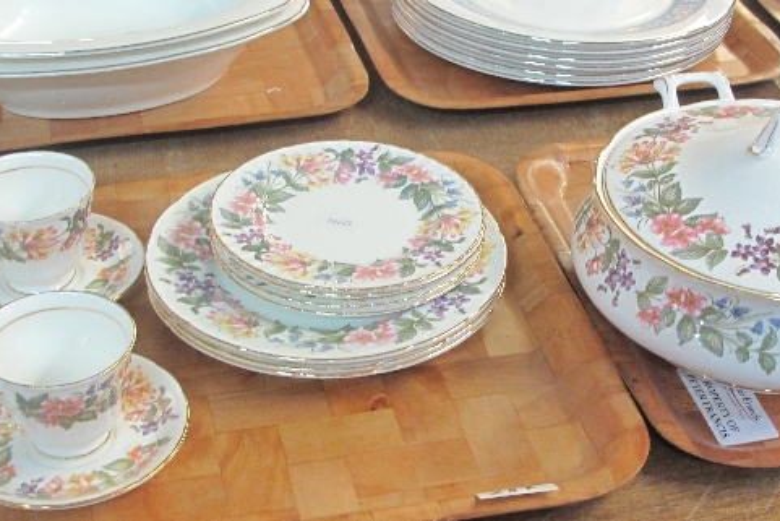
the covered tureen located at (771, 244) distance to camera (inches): 33.9
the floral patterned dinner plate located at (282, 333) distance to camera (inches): 35.9
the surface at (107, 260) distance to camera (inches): 38.7
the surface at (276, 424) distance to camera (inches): 35.0
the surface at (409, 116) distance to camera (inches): 46.6
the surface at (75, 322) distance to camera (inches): 34.0
